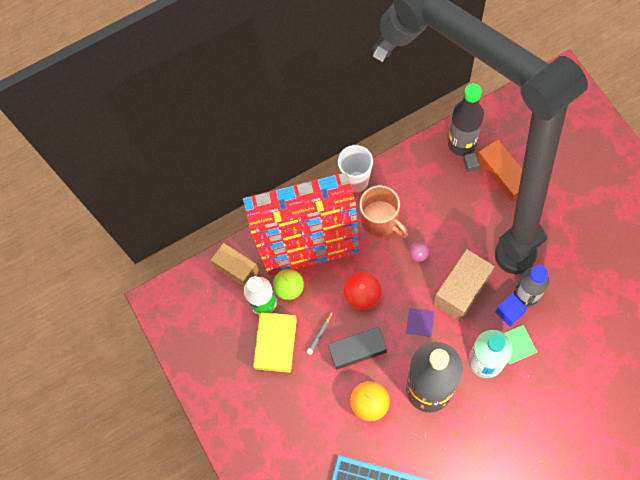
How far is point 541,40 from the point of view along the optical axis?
2.674 metres

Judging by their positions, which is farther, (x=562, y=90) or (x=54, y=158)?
(x=54, y=158)

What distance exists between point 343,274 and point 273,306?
156mm

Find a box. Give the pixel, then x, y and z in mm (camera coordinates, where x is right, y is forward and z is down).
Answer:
[304,223], at (-27, 1594, -29)

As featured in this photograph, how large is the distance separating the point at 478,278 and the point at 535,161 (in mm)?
388

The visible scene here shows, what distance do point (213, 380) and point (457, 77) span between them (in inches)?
49.05

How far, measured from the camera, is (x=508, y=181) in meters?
1.823

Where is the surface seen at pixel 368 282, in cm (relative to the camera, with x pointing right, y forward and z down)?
(9.4, 174.1, 8.2)

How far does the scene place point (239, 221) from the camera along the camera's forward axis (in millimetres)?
2550

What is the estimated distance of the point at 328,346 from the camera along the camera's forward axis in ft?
5.704

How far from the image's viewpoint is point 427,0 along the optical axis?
135.9 cm

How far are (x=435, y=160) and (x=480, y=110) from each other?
0.183 meters

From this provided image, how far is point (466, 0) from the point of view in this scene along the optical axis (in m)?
2.195

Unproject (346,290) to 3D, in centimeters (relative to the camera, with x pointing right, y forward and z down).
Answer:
(5.1, 175.1, 9.8)

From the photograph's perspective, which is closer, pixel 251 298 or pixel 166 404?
pixel 251 298

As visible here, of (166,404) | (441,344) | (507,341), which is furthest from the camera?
(166,404)

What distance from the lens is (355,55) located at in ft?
7.032

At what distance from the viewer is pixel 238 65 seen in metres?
1.913
